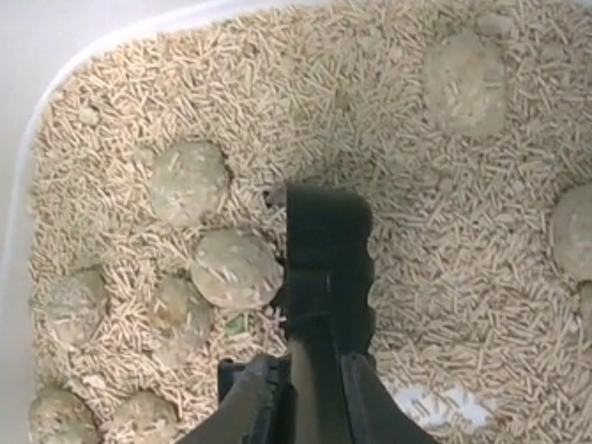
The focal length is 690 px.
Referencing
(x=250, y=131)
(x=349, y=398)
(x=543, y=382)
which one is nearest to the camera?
(x=349, y=398)

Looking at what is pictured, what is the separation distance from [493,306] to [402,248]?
41 mm

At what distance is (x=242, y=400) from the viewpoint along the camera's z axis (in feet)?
0.37

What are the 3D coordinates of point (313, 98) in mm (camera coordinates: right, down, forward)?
(7, -47, 274)

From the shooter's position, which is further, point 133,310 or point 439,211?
point 133,310

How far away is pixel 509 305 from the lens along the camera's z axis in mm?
252

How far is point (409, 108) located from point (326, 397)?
167 millimetres

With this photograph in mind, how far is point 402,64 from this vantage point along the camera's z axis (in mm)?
263

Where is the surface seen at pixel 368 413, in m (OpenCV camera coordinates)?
(0.011, 0.030, 0.106)

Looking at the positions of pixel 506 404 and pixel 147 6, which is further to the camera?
pixel 147 6

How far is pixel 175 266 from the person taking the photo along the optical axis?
0.955ft

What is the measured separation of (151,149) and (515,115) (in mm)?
146

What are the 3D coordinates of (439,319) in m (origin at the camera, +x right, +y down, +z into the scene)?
(0.055, 0.038, 0.262)

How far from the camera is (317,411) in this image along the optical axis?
11.1 cm

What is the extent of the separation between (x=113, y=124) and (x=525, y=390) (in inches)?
7.93

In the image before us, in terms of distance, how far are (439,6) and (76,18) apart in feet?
0.46

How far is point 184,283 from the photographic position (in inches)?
11.28

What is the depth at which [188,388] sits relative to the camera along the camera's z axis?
0.952 feet

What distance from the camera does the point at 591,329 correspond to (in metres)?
0.24

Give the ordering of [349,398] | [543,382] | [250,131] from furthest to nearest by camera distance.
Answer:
1. [250,131]
2. [543,382]
3. [349,398]

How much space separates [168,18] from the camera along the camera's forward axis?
0.951 ft

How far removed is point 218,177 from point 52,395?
0.399 ft

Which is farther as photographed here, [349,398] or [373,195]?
[373,195]
